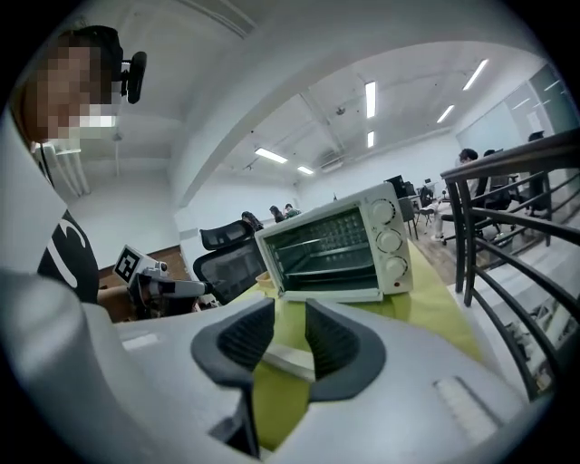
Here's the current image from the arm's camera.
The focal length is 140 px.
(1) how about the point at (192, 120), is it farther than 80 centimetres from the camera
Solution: yes
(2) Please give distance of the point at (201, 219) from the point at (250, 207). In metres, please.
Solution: roughly 1.542 metres
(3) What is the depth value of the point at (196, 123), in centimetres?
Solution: roughly 143.1 centimetres
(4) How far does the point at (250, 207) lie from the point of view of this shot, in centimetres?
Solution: roughly 392.0 centimetres
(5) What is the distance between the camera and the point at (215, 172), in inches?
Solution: roughly 125.7 inches
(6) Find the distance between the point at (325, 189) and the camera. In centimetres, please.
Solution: roughly 588.4 centimetres
